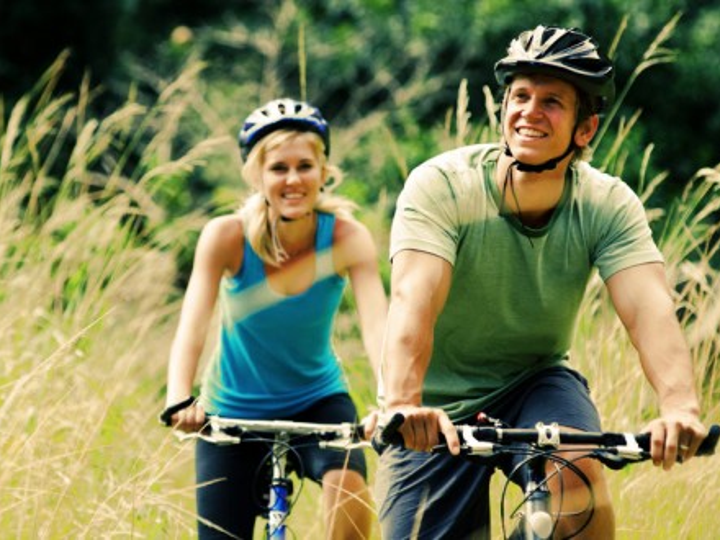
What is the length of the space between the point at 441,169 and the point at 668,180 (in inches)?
591

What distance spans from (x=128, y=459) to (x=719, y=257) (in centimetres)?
1082

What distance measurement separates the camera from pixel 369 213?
17974 mm

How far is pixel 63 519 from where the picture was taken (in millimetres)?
7945

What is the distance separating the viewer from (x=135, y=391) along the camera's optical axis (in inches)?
466

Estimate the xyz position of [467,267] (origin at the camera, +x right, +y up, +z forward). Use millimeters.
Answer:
(277, 6, 6941)

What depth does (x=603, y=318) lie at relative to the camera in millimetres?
10185

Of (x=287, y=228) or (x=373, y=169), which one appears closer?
(x=287, y=228)

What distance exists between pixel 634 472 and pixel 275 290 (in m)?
1.55

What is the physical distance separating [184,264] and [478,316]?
14.3 meters

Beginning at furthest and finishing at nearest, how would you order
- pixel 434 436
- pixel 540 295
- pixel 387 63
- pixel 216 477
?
pixel 387 63 → pixel 216 477 → pixel 540 295 → pixel 434 436

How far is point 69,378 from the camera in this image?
10136mm

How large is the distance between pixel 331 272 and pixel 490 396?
1885mm

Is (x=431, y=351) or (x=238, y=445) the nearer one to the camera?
(x=431, y=351)

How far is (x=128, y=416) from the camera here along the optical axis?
35.6 feet

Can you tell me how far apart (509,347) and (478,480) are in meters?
0.38

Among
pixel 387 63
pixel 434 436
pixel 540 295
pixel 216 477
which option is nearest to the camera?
pixel 434 436

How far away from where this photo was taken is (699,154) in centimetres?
2228

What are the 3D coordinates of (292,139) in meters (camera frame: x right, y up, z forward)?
(-0.23, 0.44, 9.15)

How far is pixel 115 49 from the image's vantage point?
1121 inches

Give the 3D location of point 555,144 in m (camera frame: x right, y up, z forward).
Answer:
(0.50, 0.32, 6.86)

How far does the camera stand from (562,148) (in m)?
6.90

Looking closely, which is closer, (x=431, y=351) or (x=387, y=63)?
(x=431, y=351)
